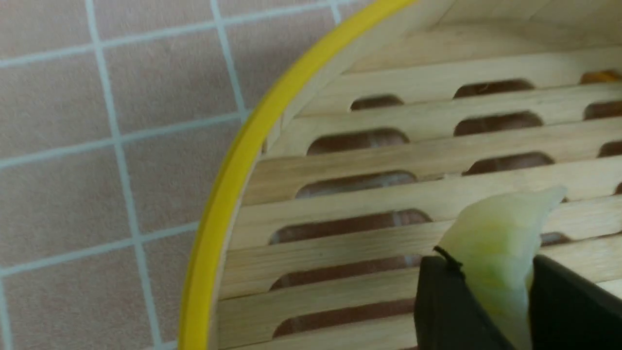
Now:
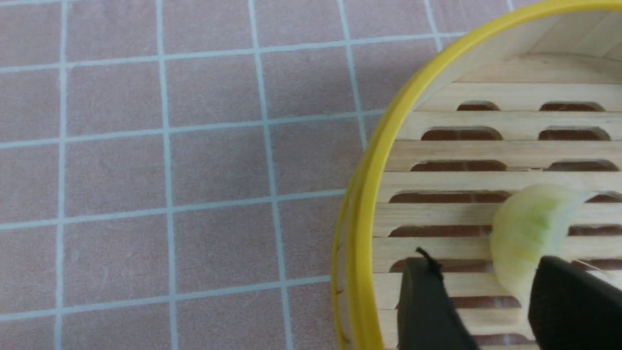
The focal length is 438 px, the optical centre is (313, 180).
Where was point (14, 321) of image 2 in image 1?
out of view
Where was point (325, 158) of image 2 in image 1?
[200, 179]
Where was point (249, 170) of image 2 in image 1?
[100, 208]
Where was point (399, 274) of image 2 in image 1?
[287, 337]
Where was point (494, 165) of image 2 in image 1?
[401, 176]
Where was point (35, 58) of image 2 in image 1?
out of view
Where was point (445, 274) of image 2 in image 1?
[345, 328]
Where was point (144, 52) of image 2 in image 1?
out of view
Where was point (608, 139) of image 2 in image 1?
[541, 124]
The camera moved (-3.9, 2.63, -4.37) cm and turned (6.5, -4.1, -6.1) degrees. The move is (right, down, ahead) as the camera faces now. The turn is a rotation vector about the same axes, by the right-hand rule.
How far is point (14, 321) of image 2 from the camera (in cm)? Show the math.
Match in image 1: out of view, so can't triangulate
Estimated depth ~ 18.8 cm
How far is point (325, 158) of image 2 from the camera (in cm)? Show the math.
Match in image 1: (200, 179)
Lens distortion: small
Corrected for the turn = (200, 179) rotated by (-6.5, 4.1, 6.1) degrees = (231, 218)
Shift in x = 231 - 325 = -94 px
Pixels from centre = 231 - 313 = -82 px
Depth = (focal length * move right - pixels from centre * move ahead) / shift = (438 * (-3.9) - (-82) * (-4.37)) / (-94) = (-1708.2 - 358.34) / (-94) = -2066.54 / (-94) = 22.0 cm
